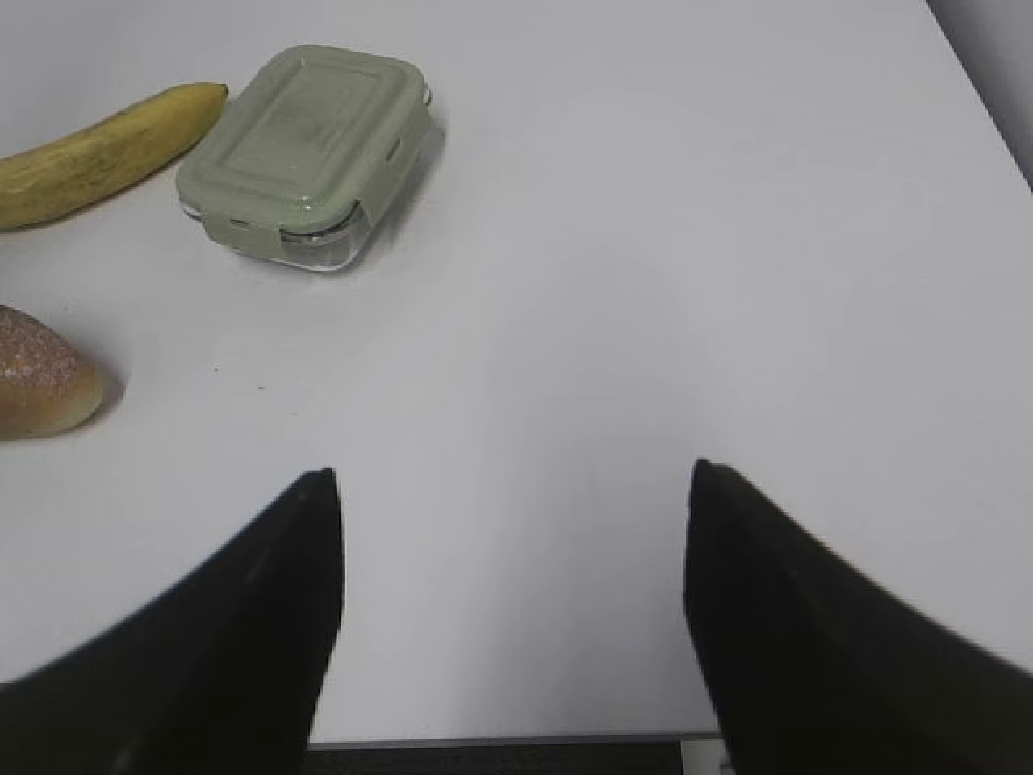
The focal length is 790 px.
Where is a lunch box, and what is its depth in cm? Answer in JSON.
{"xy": [307, 154], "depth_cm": 41.8}
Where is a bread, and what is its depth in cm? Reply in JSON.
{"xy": [41, 377], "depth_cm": 36.4}
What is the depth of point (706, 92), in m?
0.523
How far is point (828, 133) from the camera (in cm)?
49.6
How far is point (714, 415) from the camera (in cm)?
38.4
